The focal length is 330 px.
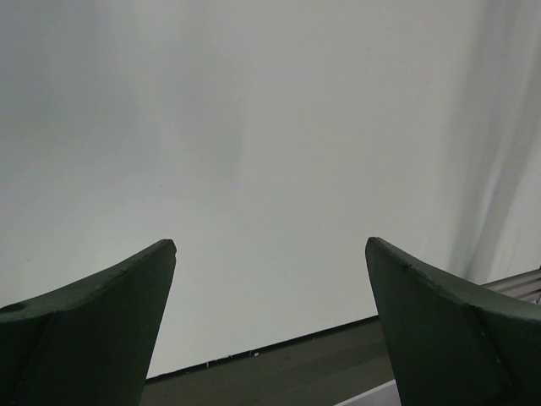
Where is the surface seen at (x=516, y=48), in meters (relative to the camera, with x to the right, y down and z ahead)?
(0.295, -0.190, 0.397)

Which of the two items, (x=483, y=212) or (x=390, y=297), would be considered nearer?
(x=390, y=297)

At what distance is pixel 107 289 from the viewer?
0.09 m

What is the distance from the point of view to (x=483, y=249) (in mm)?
515

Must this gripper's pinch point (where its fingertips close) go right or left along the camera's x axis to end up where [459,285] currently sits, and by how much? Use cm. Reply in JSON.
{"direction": "right", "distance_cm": 5.3}

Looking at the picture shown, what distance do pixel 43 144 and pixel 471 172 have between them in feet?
1.51

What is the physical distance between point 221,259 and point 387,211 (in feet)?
0.65

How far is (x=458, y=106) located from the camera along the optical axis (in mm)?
375

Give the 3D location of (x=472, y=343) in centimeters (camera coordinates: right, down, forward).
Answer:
(4.2, 2.9, 7.0)

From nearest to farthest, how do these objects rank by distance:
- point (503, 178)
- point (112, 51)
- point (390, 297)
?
point (390, 297) < point (112, 51) < point (503, 178)

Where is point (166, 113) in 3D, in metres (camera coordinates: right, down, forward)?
(-0.073, -0.062, 0.224)

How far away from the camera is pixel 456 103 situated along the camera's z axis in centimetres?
37.2

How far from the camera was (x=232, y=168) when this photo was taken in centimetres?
26.1

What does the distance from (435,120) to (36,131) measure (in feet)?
1.20

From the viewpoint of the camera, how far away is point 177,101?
0.23 meters

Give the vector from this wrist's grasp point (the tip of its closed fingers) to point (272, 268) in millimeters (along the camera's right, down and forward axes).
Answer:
(1, 42, 164)

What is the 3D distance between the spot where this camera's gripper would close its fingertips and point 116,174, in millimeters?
131

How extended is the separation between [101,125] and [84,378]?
16.9 cm

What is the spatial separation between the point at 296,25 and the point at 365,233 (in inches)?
8.63

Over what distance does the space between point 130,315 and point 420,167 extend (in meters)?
0.35

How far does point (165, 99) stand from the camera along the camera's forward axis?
0.22m

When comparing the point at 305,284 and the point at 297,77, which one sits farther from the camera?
the point at 305,284

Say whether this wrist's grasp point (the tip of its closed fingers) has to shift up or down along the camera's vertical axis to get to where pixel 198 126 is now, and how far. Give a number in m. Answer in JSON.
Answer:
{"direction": "up", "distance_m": 0.075}

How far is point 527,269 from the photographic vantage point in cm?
63.1

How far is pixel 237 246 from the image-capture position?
11.27 inches

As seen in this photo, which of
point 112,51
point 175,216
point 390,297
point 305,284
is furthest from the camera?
point 305,284

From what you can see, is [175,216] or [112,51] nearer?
[112,51]
